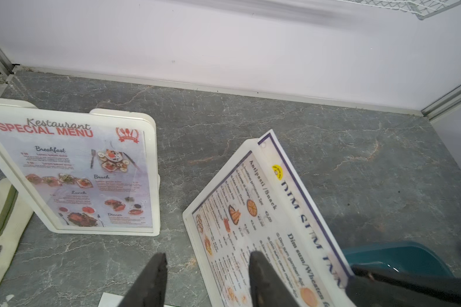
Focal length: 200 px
1. Please report the distance between the fingertips and the DIM SUM INN menu at [300, 210]. Give it in m. Just the number.
0.092
2. What's the distance from the claw tips to the SPECIAL MENU sheet at [72, 168]? Give it in m. Just the number.
0.193
